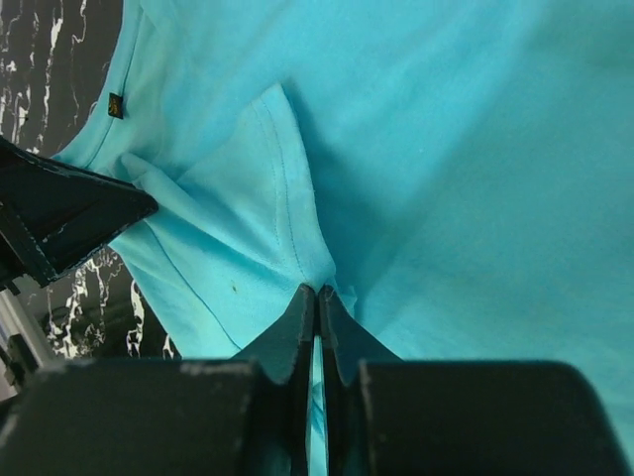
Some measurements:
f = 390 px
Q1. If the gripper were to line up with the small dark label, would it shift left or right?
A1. Left, no doubt.

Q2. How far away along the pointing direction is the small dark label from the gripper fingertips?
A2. 0.168 m from the fingertips.

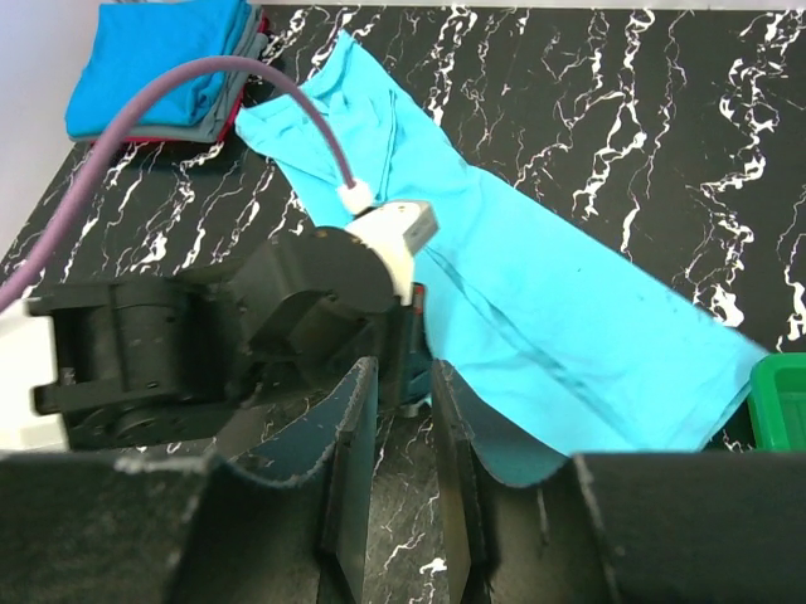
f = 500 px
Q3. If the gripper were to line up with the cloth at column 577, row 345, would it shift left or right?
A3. Right, no doubt.

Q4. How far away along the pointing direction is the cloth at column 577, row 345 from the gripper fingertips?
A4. 0.171 m from the fingertips.

